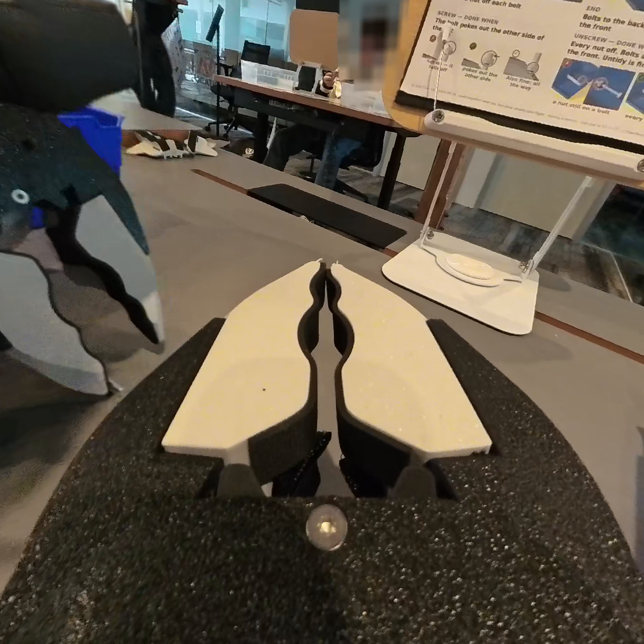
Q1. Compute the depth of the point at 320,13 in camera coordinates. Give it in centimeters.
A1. Its depth is about 154.0 cm.

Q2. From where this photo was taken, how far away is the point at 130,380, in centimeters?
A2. It's 21.7 cm away.

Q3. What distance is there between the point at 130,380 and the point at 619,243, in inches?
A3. Close to 166.2 in.

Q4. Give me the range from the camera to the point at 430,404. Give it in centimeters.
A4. The camera is 7.2 cm from the point at 430,404.

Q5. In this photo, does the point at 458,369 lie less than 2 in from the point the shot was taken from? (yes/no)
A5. No

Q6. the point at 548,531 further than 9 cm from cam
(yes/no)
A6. No

